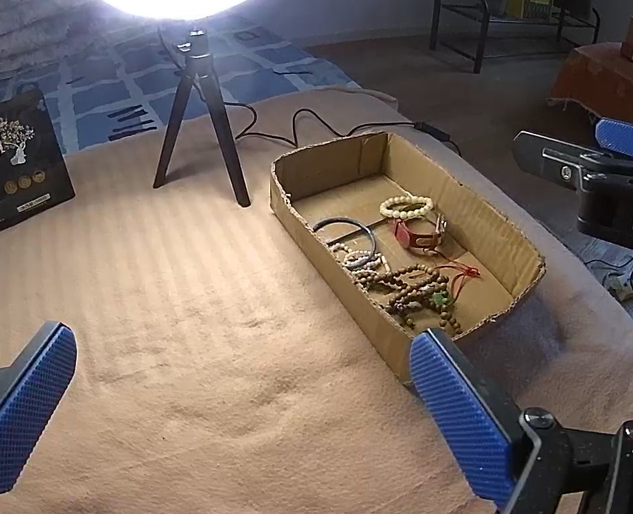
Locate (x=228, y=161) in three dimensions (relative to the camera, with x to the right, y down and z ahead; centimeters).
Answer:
(-10.0, -10.9, 45.4)

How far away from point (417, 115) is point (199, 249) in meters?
1.14

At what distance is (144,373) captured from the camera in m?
0.31

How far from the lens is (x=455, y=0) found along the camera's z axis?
1.76 meters

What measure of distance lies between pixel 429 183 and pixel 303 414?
0.29m

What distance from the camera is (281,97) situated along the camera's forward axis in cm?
66.3

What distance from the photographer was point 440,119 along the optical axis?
132.8 centimetres

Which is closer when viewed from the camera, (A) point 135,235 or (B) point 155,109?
(A) point 135,235

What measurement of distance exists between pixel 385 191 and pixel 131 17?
0.92m

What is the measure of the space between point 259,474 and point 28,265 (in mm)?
334

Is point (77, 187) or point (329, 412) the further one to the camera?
point (77, 187)

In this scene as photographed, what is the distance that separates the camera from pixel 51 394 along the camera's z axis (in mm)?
83

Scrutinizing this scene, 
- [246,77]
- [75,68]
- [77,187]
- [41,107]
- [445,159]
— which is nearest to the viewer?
[41,107]

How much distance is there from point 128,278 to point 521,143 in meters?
0.36

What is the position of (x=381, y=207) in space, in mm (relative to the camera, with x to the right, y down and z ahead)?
(73, -54, 452)

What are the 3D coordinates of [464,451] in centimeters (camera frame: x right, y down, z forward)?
(3.6, 4.6, 8.5)

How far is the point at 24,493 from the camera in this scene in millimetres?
220

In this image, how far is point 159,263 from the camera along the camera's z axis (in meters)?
0.40

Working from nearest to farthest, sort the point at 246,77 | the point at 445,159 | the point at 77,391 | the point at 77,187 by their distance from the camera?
the point at 77,391, the point at 77,187, the point at 445,159, the point at 246,77

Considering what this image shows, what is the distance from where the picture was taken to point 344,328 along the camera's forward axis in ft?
1.19

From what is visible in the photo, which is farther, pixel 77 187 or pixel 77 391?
pixel 77 187

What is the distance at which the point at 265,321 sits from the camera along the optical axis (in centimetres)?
36.2

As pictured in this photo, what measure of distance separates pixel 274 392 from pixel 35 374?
25.5cm
